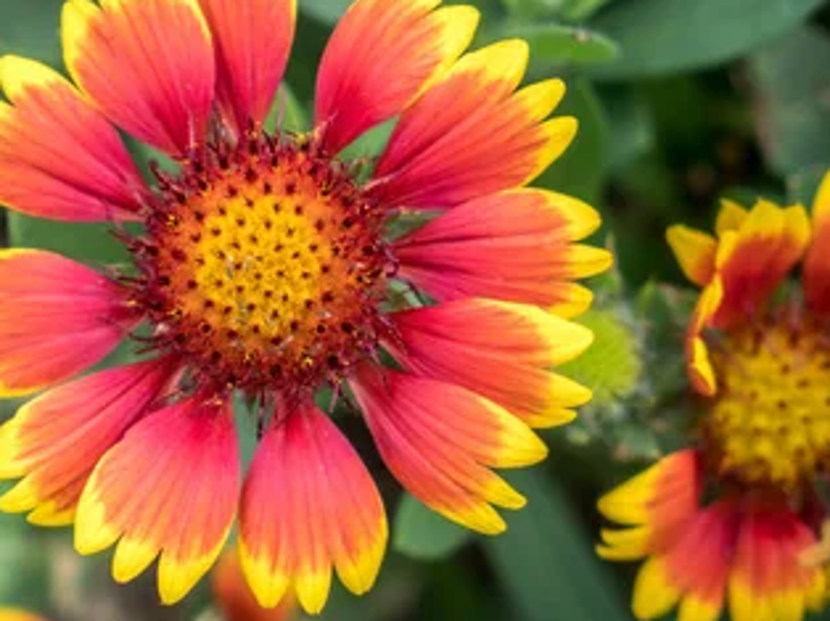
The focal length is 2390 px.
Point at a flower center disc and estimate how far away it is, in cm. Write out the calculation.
Pixel: (263, 268)
Edge pixels: (199, 154), (331, 381)
Apparent span = √((331 − 199)² + (381 − 154)²) = 263 px
Real span ≈ 2.5 cm
Depth = focal length × real span / apparent span = 2390 × 2.5 / 263 = 22.7 cm
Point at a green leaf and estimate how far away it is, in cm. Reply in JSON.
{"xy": [717, 14], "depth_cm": 24.5}
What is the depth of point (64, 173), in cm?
22.5
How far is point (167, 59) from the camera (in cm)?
22.3
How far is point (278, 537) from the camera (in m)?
0.22
